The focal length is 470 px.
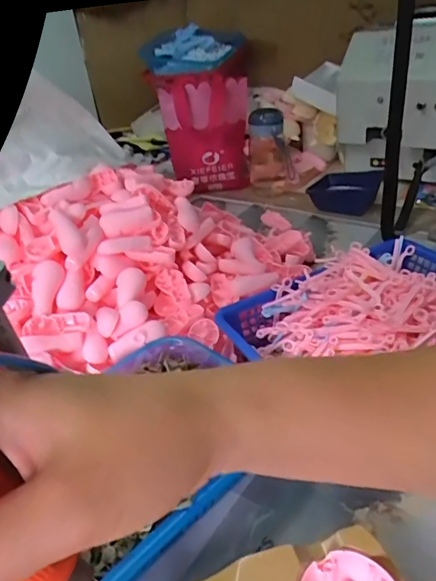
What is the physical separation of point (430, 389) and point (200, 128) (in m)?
0.776

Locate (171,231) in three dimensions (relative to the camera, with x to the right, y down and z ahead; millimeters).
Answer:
(-60, -77, 611)

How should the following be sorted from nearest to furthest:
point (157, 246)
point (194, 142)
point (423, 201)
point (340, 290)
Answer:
point (340, 290) → point (157, 246) → point (423, 201) → point (194, 142)

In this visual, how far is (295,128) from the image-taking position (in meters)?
1.014

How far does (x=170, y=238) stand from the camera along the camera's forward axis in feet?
1.951

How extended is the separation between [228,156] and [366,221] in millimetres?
326

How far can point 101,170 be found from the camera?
618mm

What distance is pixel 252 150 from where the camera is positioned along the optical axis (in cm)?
94.7

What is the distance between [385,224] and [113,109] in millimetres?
843

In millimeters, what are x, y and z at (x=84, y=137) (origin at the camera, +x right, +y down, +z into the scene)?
(-198, -228, 694)

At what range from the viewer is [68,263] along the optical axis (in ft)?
1.732

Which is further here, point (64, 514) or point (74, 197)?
point (74, 197)

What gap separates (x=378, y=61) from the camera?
2.600 feet

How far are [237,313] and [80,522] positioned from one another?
41.7cm

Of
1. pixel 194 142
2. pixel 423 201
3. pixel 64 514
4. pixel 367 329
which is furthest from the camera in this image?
pixel 194 142

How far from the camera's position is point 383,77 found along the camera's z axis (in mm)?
798

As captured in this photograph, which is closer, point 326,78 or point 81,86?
point 326,78

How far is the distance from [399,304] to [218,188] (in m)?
0.575

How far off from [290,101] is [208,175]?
23.2 centimetres

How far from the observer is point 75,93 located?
4.354 ft

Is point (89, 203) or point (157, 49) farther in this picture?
point (157, 49)

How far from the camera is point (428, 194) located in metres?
0.877

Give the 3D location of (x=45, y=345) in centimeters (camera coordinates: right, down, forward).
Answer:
(-17.8, 5.7, 48.1)
